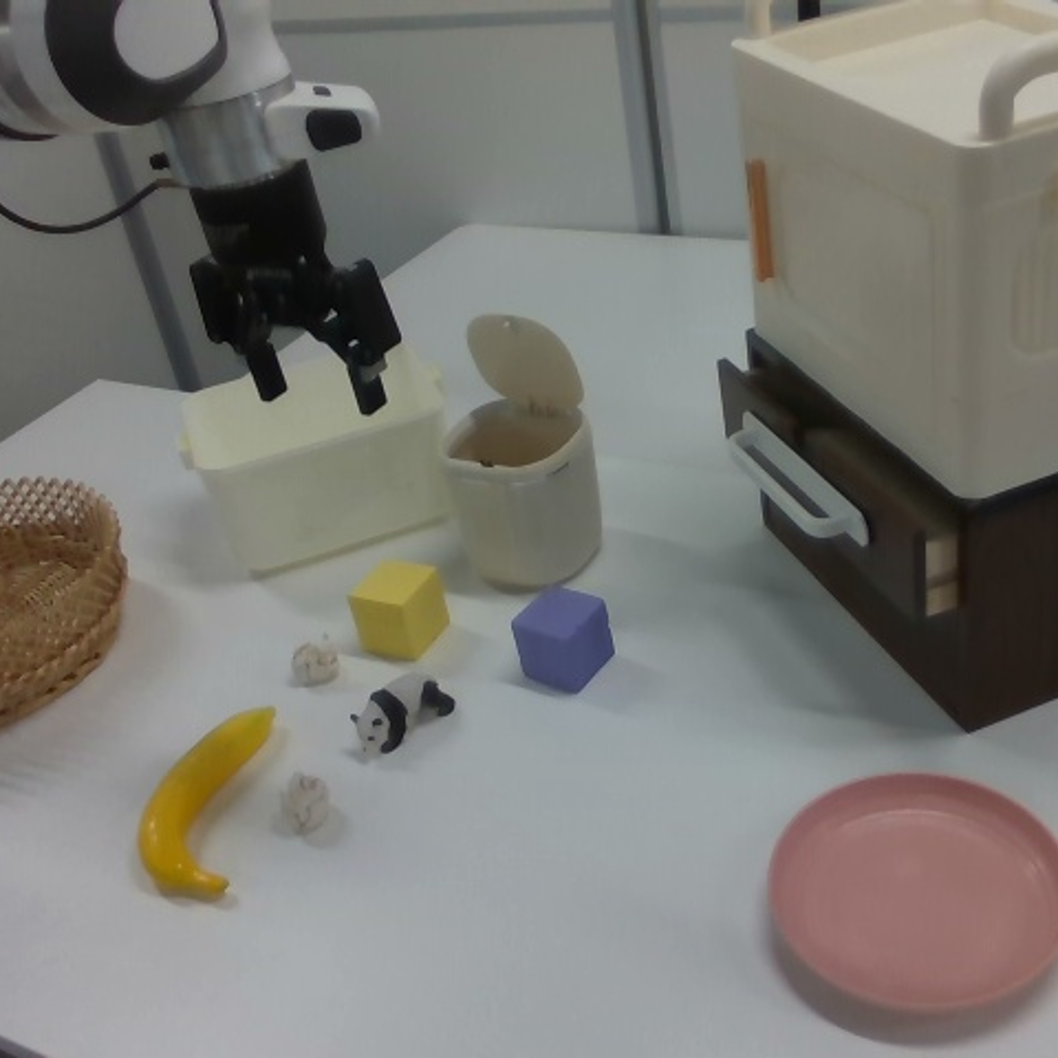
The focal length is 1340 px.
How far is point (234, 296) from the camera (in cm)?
92.2
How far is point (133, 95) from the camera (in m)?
0.701
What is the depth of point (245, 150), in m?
0.793
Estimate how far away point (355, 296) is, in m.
0.840
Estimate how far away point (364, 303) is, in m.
0.847
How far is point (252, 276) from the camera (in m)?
0.876
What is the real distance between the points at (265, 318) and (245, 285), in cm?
2.5
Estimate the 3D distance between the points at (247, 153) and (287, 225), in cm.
5.2
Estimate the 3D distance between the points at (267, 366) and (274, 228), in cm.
13.7
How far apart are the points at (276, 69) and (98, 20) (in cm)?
13.6
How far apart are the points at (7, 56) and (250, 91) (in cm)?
14.0
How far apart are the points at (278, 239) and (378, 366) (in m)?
0.105
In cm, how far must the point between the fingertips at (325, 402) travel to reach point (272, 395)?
4.4
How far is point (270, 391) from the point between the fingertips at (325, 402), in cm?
4.5
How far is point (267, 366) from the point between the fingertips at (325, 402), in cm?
5.0
